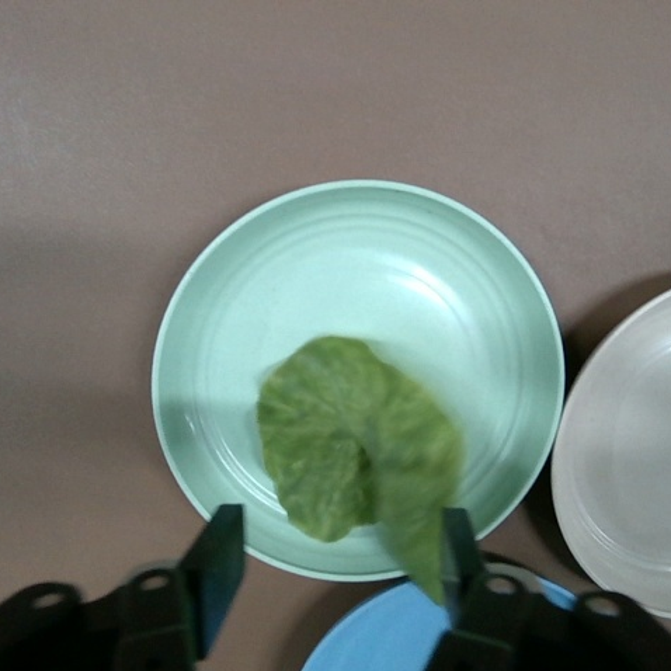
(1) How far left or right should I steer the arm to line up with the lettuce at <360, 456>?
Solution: right: 0.2 cm
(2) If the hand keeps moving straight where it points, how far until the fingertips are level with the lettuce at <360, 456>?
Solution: 10.8 cm
